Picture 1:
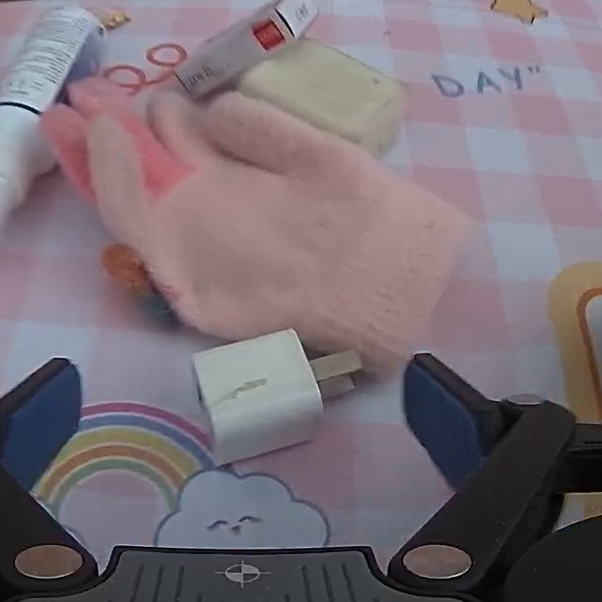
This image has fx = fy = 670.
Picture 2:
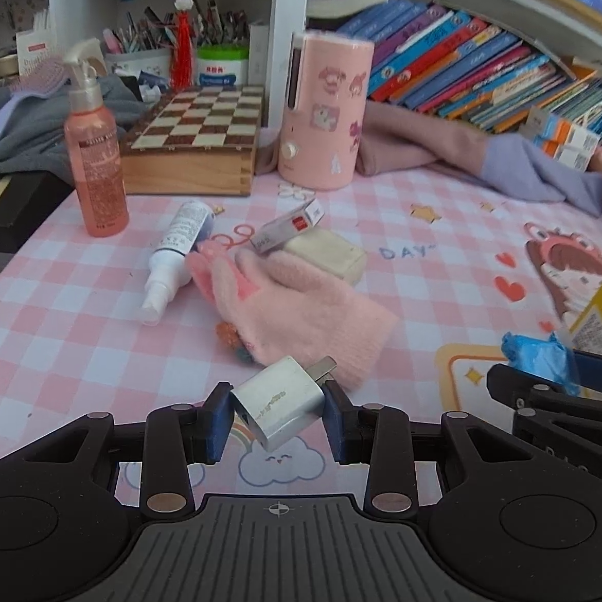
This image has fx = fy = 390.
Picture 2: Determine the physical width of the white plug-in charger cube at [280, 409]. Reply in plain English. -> It measures about 2.7 centimeters.
